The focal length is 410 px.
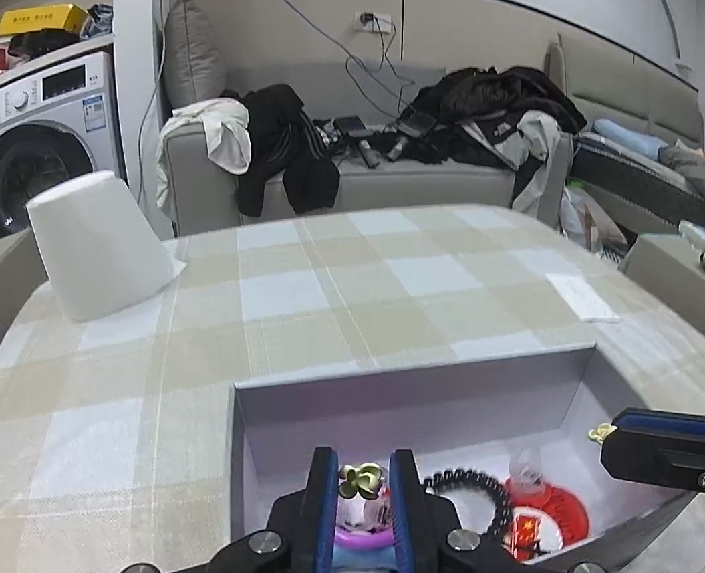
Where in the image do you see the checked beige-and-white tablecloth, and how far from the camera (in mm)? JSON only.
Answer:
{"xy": [359, 308], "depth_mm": 336}

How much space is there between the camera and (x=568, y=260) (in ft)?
1.445

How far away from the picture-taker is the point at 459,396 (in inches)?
7.28

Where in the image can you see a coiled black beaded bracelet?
[470, 482]

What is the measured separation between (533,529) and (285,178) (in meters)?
1.082

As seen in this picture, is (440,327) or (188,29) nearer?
(440,327)

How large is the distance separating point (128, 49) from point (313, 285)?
114.9cm

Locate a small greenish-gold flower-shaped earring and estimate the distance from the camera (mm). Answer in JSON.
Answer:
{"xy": [359, 480], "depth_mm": 122}

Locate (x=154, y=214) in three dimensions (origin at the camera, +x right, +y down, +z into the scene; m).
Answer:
(-0.624, -0.252, 1.200)

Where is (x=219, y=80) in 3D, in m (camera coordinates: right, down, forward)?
(-0.455, -0.738, 1.265)

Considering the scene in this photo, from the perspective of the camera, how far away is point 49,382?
24.9 cm

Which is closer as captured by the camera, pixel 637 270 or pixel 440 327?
pixel 440 327

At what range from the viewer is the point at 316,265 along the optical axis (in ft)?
1.340

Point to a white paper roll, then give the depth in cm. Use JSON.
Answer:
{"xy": [99, 245], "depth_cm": 31.3}

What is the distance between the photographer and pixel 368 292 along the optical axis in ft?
1.176

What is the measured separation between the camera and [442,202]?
1.271 m

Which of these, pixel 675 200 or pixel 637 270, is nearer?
pixel 637 270

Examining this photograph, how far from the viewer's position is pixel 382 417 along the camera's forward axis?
18.0 cm

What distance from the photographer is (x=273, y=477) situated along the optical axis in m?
0.180

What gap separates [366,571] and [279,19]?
6.083 feet

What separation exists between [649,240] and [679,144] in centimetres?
282.6
